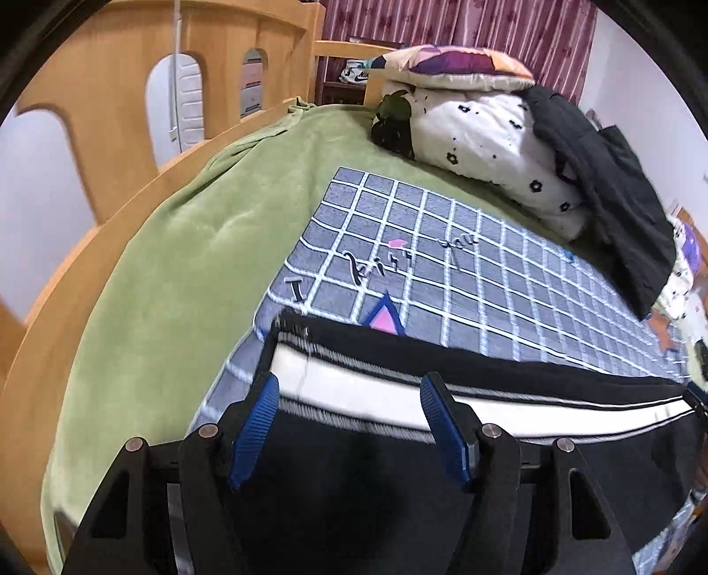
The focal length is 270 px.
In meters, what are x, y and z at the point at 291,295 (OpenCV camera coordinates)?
(-0.052, -0.011, 0.241)

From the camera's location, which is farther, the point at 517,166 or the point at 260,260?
the point at 517,166

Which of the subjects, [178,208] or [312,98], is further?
[312,98]

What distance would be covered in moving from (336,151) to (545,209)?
1.430 ft

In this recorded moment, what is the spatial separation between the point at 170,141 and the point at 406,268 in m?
1.29

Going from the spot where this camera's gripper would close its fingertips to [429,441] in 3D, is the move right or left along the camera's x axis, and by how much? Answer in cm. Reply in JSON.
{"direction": "right", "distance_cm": 5.3}

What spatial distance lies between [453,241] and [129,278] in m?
0.38

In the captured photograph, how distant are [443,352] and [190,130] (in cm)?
128.8

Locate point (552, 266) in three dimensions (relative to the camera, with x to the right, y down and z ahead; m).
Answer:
(0.315, -0.062, 0.335)

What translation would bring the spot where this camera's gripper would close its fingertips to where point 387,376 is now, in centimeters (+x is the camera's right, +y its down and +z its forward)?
(2.7, 1.4, 5.5)

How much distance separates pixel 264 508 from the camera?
0.12 metres

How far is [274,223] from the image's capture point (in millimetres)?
297

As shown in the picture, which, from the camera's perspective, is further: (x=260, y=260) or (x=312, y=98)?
(x=312, y=98)

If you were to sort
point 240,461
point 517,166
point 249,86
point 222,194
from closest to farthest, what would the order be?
point 240,461 → point 222,194 → point 517,166 → point 249,86

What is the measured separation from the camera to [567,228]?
413 mm

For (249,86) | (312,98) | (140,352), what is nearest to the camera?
(140,352)

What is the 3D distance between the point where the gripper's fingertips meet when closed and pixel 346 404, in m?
0.05

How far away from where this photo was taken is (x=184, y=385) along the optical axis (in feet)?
0.56

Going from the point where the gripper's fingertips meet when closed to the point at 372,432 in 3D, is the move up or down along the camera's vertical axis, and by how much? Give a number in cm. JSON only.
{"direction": "down", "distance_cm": 4.5}

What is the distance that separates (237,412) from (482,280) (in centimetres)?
29.6

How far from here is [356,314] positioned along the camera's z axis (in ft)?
0.78

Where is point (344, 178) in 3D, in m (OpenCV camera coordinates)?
(-0.008, -0.173, 0.340)

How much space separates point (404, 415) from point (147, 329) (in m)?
0.22

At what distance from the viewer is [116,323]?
181 millimetres

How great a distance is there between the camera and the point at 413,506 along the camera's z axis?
0.13 m

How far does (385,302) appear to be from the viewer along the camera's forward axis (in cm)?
25.1

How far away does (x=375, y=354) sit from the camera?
19.4 cm
